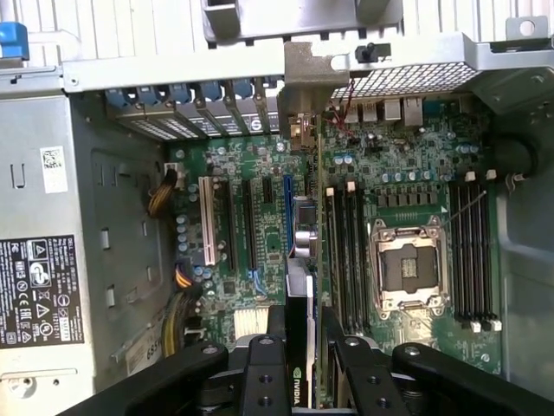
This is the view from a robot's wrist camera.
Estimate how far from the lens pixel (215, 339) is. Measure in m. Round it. Looks like 0.35 m.
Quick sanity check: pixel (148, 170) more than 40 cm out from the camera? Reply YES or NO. NO.
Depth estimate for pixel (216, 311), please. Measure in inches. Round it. Looks like 14 in.
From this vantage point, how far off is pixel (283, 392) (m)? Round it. Somewhere near 0.08 m.
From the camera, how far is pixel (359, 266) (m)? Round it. Somewhere near 0.34 m.
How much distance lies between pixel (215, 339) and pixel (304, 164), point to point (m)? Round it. They're about 0.20 m apart.
